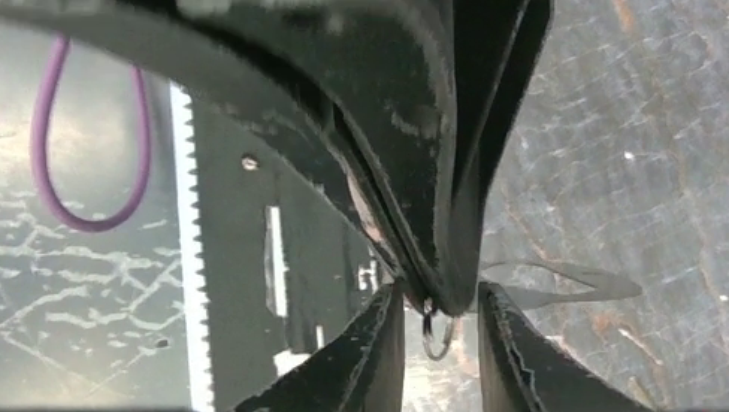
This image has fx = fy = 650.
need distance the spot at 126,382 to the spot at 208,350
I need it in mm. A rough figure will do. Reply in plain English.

I get 61 millimetres.

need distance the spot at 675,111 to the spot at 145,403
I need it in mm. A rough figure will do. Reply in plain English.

I get 390 millimetres.

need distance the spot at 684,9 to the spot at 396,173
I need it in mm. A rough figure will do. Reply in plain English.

I get 349 millimetres.

